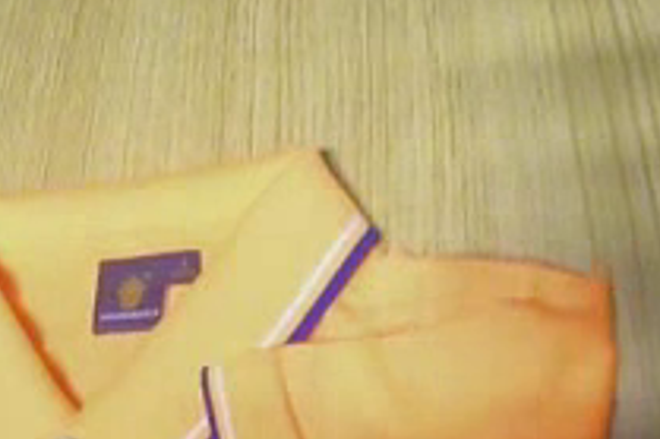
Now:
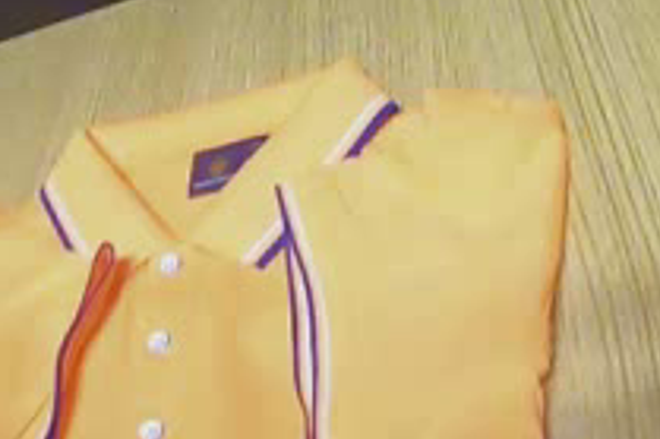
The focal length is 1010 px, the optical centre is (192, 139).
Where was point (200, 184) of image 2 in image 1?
[109, 316]
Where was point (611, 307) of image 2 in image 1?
out of view
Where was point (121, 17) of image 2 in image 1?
out of view
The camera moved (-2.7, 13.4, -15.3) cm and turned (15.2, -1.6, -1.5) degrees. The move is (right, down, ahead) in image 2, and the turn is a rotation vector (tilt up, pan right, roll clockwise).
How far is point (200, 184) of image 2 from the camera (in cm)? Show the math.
In image 1: (109, 316)
Lens distortion: too large to triangulate
Depth by eye ≈ 47.1 cm
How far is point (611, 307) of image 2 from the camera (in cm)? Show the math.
In image 1: out of view, so can't triangulate
Depth by eye ≈ 31.5 cm
